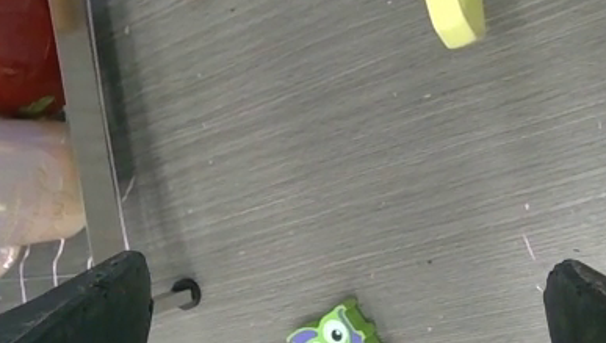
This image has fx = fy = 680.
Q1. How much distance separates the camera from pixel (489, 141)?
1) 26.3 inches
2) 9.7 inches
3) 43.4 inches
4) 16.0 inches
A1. 4

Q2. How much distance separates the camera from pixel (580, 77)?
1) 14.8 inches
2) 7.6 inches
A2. 1

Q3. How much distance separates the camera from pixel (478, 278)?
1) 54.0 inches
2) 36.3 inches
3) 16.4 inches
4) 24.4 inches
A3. 3

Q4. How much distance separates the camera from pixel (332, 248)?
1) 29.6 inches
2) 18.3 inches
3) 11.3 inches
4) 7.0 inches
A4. 2

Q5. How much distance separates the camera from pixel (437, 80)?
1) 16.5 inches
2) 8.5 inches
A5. 1

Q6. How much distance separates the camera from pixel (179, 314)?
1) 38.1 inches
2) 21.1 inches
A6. 2

